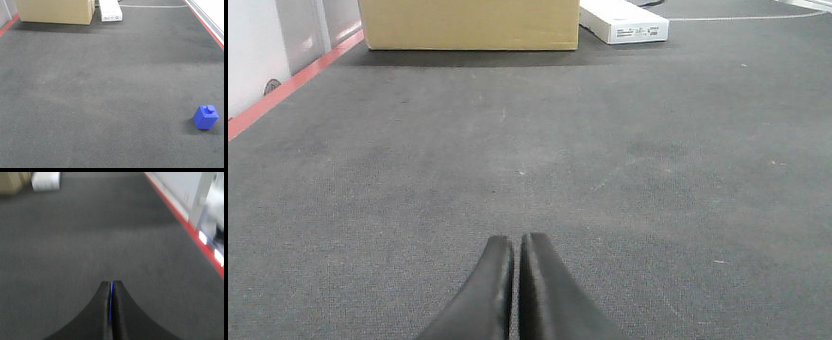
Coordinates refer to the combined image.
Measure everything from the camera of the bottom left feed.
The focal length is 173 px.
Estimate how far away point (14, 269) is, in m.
0.476
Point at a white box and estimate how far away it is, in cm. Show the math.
Location: (45, 180)
Endpoints: (31, 181), (59, 181)
Apparent span = 59 - 31 = 28 px
Real span ≈ 14.4 cm
Depth = focal length × real span / apparent span = 173 × 14.4 / 28 = 89.0 cm
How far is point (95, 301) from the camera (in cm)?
9.5
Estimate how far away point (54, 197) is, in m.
0.862
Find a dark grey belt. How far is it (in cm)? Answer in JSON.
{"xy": [105, 231], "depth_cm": 61.5}
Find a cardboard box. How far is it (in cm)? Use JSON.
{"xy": [12, 182], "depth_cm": 86.9}
